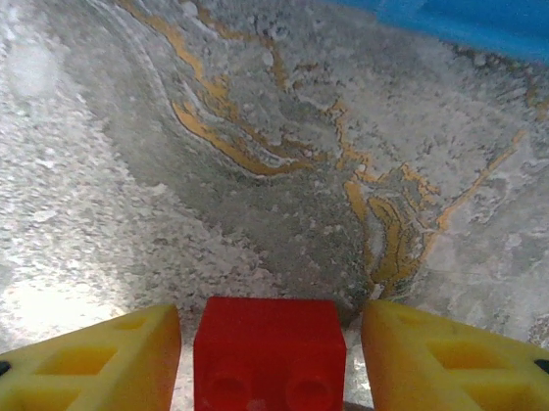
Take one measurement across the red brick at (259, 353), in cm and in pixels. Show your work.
Physical span ≈ 3.1 cm
Endpoints: (193, 353), (345, 353)
Apparent span = 345 − 193 = 152 px
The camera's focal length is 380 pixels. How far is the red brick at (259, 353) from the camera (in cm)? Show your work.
Distance from the camera = focal length × physical span ÷ apparent span = 380 × 3.1 ÷ 152 = 7.8 cm
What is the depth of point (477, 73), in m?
0.086
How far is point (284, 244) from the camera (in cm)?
9.4
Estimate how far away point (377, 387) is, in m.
0.083
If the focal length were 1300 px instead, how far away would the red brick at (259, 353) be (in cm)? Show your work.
Distance from the camera = focal length × physical span ÷ apparent span = 1300 × 3.1 ÷ 152 = 26.5 cm
